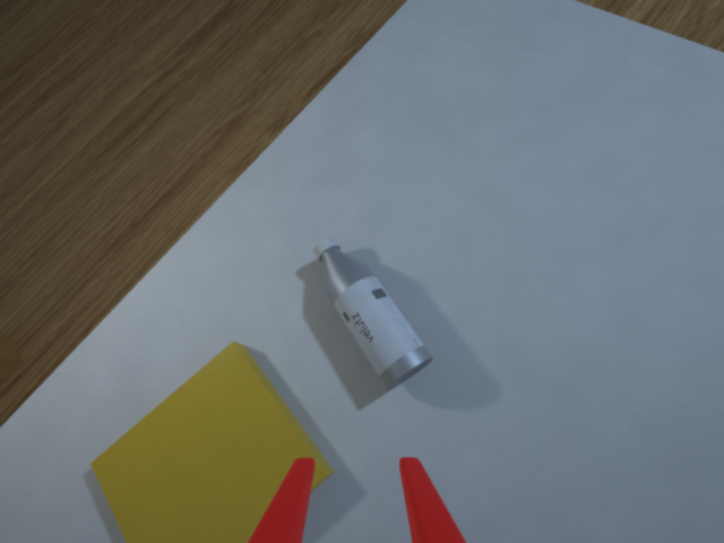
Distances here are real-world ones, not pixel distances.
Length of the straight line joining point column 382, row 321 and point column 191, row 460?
approximately 25.2 centimetres
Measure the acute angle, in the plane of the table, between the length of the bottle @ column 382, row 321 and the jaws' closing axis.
approximately 58°
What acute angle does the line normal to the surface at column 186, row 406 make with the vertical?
approximately 0°
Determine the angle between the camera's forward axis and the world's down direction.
approximately 22°
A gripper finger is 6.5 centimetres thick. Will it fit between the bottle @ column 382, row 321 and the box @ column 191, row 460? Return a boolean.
true
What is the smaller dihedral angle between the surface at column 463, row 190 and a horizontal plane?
approximately 0°
